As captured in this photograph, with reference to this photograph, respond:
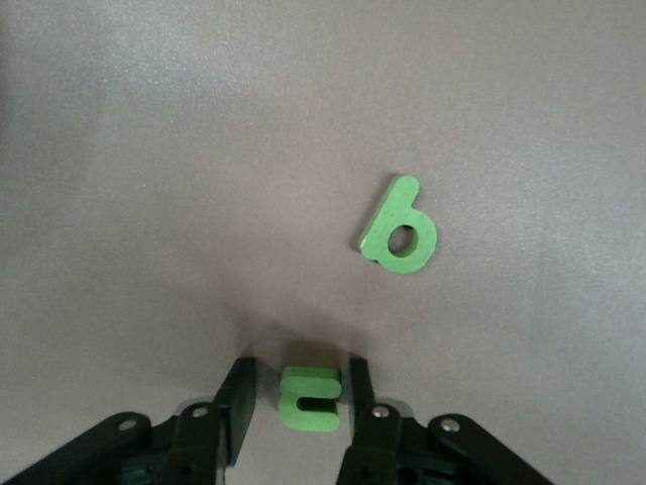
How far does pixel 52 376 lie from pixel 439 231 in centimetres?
16.3

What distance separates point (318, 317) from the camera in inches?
5.96

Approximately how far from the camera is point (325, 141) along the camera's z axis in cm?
13.9

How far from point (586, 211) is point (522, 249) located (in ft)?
0.088

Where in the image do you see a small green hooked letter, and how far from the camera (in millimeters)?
(308, 398), 158 millimeters

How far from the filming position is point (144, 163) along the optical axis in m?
0.140

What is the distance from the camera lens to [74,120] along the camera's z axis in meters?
0.137

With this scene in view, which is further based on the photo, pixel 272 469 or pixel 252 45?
pixel 272 469

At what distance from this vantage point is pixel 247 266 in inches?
5.80

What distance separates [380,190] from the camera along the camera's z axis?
14.2cm

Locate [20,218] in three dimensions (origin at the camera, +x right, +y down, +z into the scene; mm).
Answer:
(-113, -10, 144)

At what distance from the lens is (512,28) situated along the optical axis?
13.1 centimetres

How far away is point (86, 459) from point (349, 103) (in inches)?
5.05

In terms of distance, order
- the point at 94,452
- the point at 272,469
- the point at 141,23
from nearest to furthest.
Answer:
the point at 94,452 → the point at 141,23 → the point at 272,469

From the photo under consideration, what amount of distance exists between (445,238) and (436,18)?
2.98 inches

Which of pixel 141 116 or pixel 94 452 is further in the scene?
pixel 141 116

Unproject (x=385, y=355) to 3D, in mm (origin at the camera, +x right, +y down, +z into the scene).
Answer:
(23, 43, 154)

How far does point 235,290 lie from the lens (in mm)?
149
